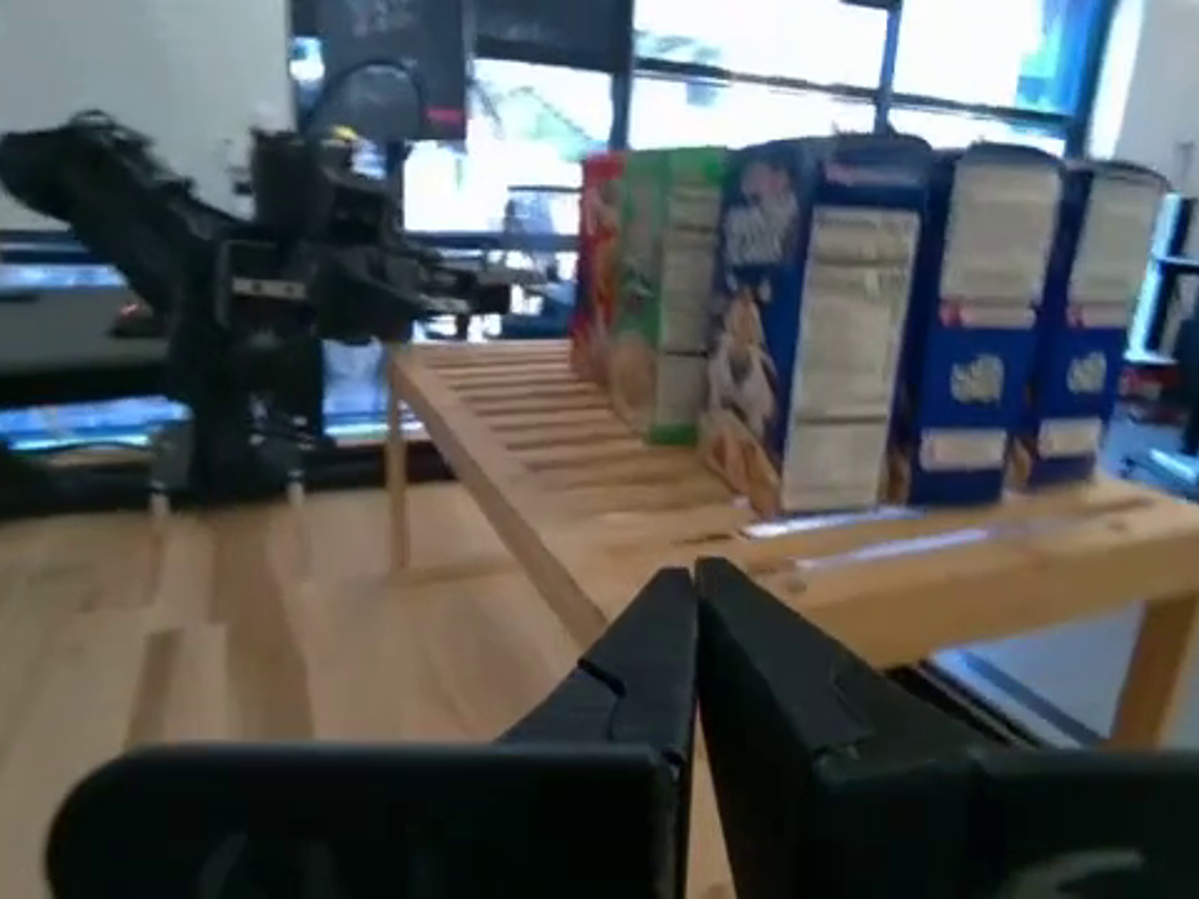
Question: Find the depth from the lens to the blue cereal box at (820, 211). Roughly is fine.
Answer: Estimated at 24 cm.

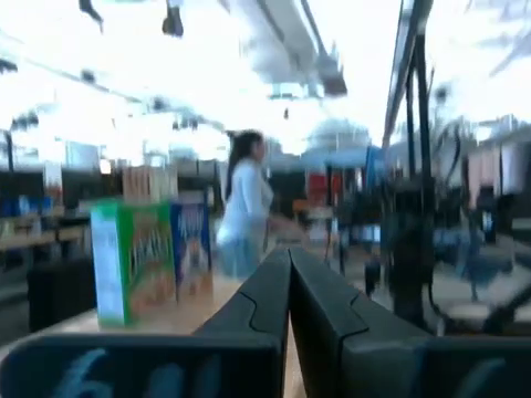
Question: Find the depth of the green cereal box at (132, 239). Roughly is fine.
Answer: Estimated at 35 cm.

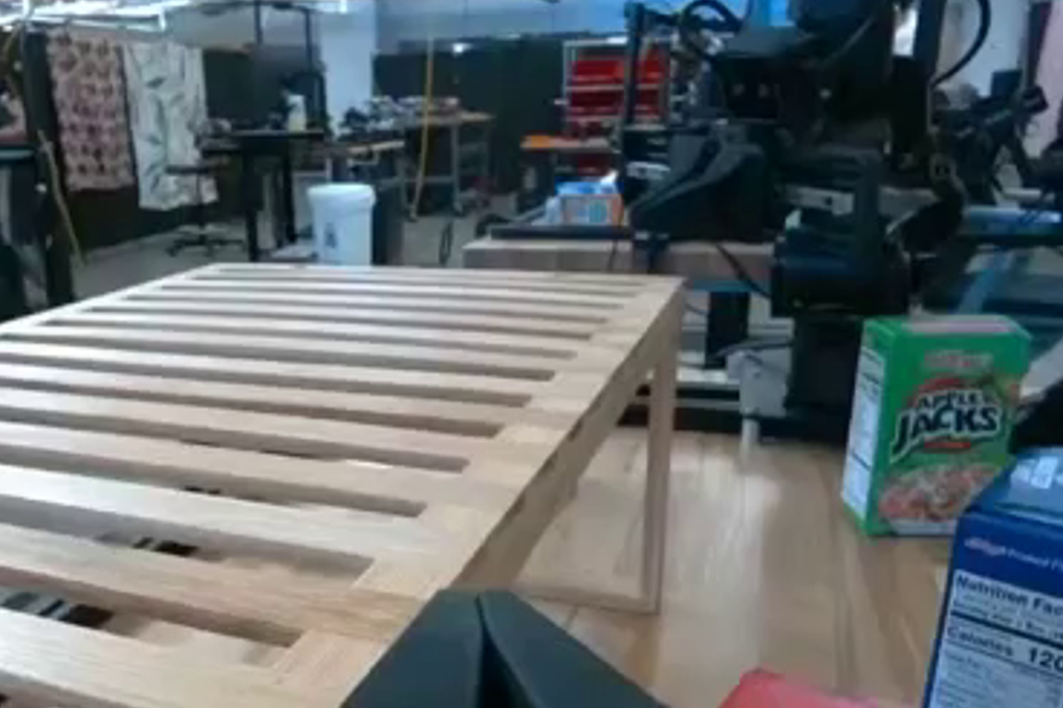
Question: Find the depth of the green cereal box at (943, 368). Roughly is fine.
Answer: Estimated at 52 cm.

